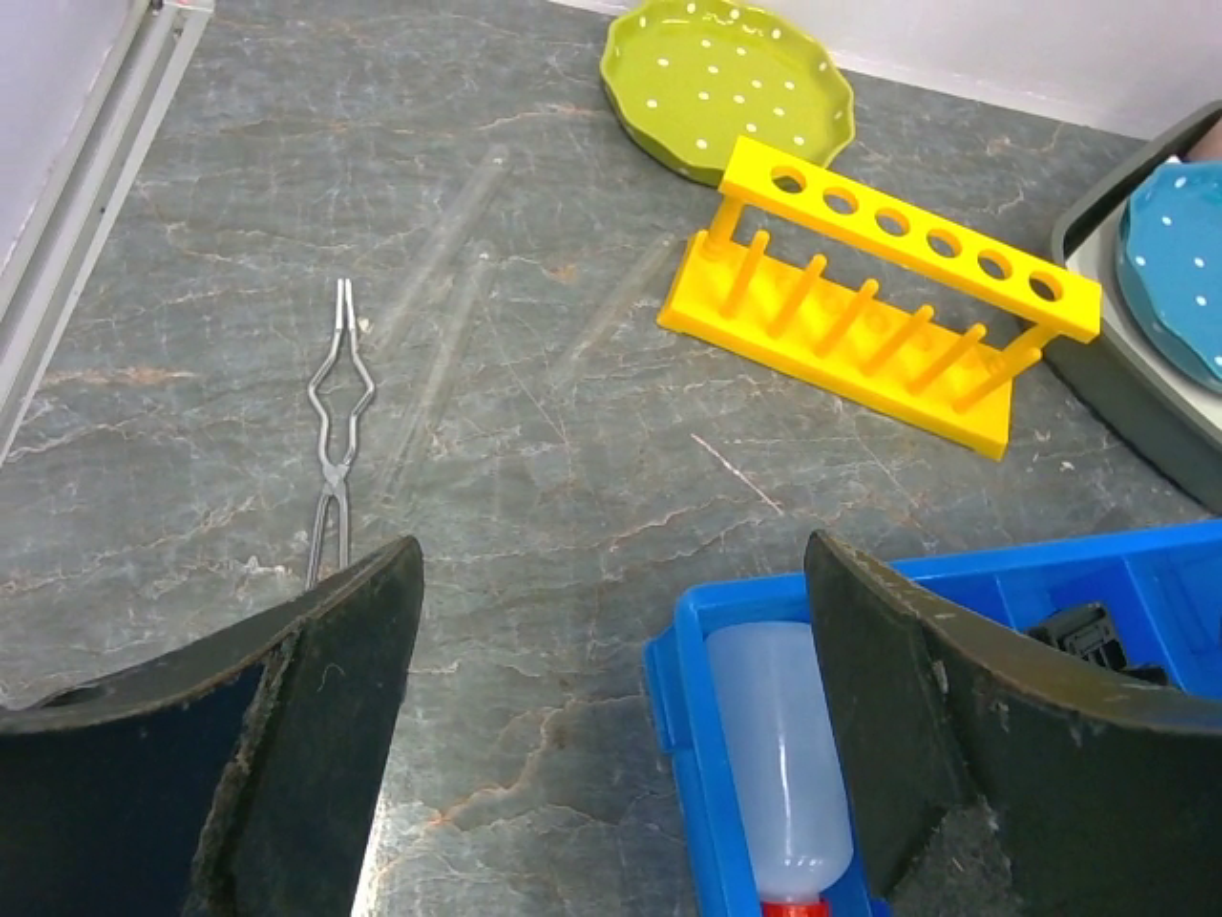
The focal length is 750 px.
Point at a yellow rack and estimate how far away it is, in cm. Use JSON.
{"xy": [778, 314], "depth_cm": 45.4}
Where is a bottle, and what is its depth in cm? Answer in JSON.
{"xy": [766, 667], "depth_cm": 32.8}
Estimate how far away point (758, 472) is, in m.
0.440
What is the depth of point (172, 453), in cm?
37.7
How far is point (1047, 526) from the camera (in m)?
0.463
